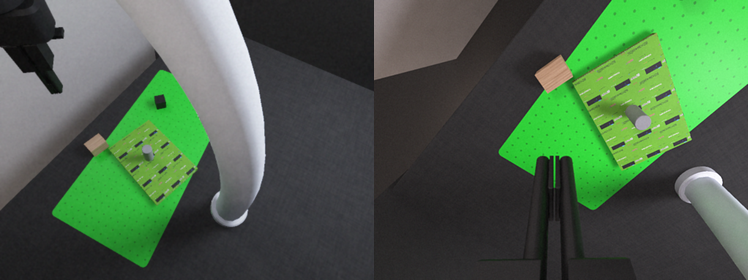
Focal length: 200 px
the surface at x=528, y=198 depth from viewpoint - 0.473 meters
3D dist the book at x=642, y=88 to the cylinder at x=638, y=117 - 0.063 meters
the book at x=642, y=88 depth - 0.338 meters
the block at x=554, y=74 to the surface at x=613, y=81 straight line - 0.101 meters
estimated depth of the cylinder at x=638, y=117 - 0.307 meters
